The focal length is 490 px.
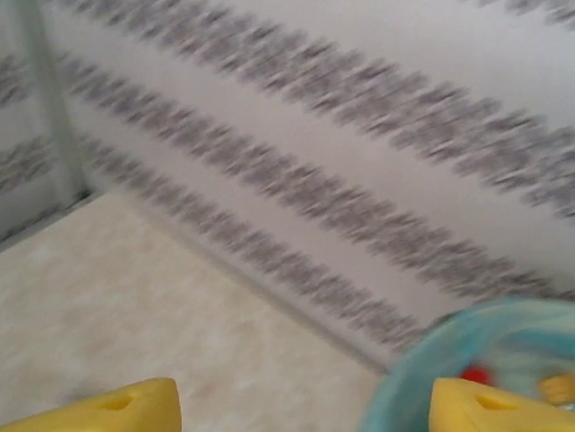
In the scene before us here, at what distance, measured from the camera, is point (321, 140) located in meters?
0.49

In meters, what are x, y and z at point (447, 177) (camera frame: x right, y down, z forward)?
(0.139, -0.034, 0.421)

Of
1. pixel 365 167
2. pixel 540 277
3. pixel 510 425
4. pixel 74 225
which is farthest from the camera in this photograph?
pixel 74 225

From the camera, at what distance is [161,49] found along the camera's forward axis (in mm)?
564

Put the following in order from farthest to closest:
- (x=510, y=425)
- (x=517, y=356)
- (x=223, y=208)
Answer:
(x=223, y=208) > (x=517, y=356) > (x=510, y=425)

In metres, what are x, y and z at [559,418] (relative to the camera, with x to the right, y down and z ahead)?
(0.041, 0.030, 0.071)

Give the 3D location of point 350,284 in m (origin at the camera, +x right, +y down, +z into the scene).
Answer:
(0.074, 0.080, 0.573)

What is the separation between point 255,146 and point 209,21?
137 mm

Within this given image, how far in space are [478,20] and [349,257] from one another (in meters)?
0.29

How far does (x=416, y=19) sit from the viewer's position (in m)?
0.37

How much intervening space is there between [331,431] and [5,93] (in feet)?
2.07

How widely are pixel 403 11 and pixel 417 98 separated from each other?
69 mm

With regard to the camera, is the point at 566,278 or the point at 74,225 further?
the point at 74,225

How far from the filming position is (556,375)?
33.9 centimetres

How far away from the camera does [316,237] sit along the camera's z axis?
56.9cm

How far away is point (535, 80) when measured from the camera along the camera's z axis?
0.34 meters

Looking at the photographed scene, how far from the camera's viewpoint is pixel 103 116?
71.6 centimetres

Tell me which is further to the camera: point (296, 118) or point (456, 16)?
point (296, 118)

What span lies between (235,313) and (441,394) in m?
0.59

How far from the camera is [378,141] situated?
1.461 ft

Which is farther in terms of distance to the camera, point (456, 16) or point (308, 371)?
point (308, 371)

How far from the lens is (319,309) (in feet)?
2.09

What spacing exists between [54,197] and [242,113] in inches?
18.70
